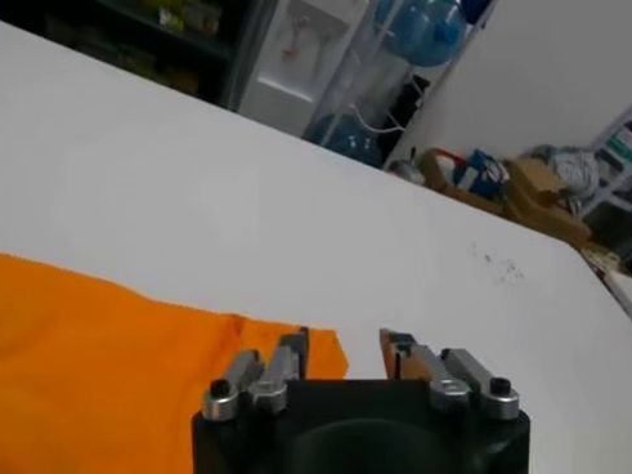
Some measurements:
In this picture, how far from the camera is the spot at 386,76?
Estimated at 80.8 in.
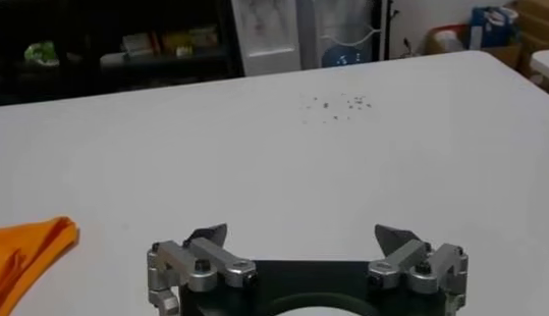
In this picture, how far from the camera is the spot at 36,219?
Estimated at 16.5 in.
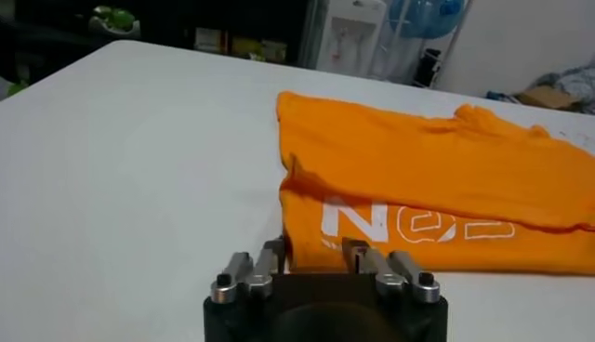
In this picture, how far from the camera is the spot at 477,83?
Estimated at 86.4 in.
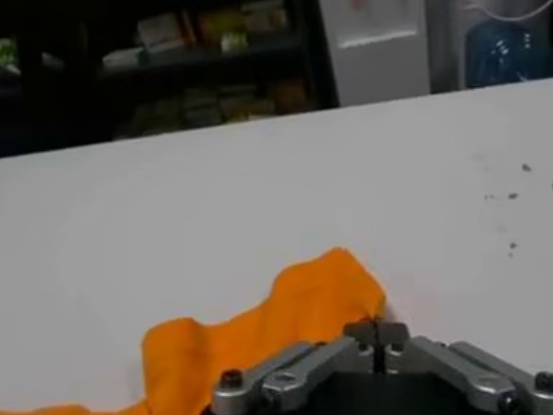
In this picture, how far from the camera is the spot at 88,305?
Estimated at 12.6 in.
